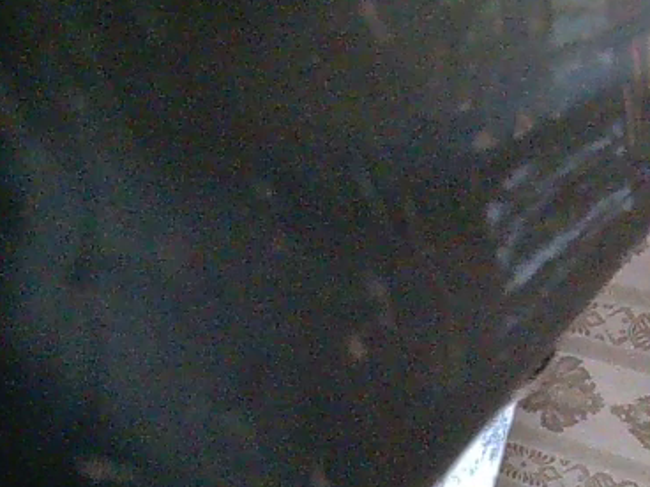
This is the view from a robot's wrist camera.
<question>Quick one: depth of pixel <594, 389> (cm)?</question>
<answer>59.8</answer>
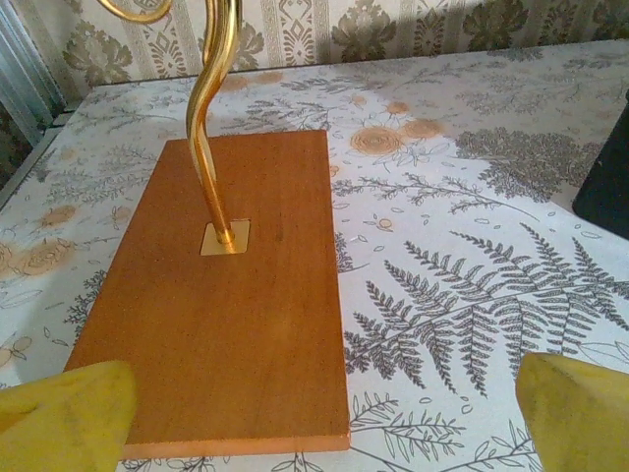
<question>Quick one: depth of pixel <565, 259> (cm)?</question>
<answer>21.1</answer>
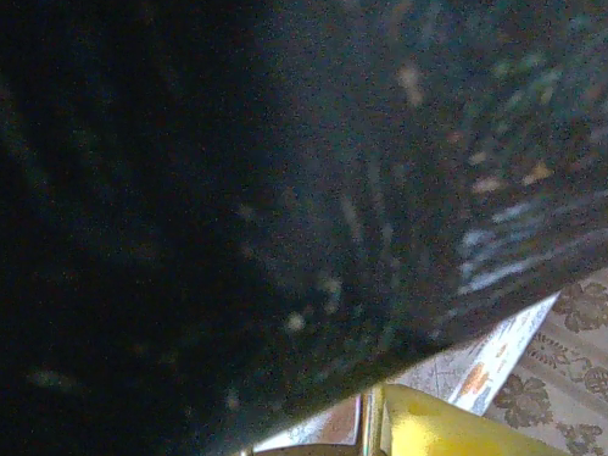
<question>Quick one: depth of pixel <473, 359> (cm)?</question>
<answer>42.4</answer>
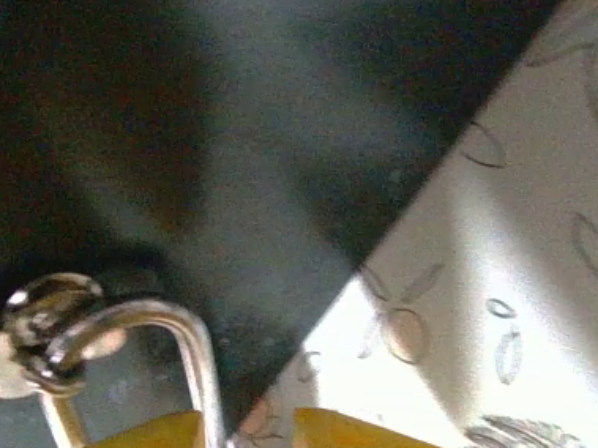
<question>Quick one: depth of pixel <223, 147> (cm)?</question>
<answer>7.6</answer>
